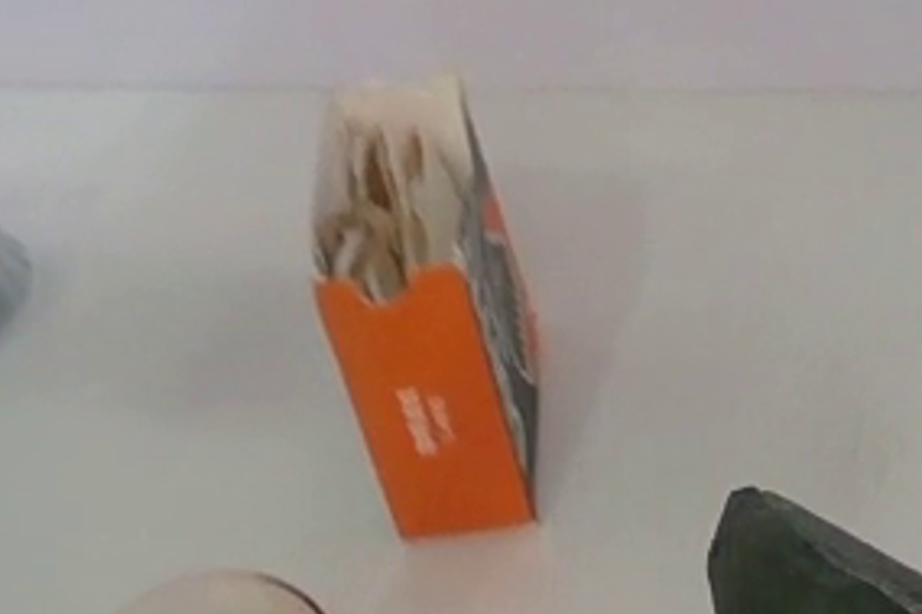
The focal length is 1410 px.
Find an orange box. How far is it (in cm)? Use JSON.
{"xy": [426, 316], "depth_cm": 47.3}
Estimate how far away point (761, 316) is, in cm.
60.3
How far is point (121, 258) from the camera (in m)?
0.74
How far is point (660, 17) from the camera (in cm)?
74.5
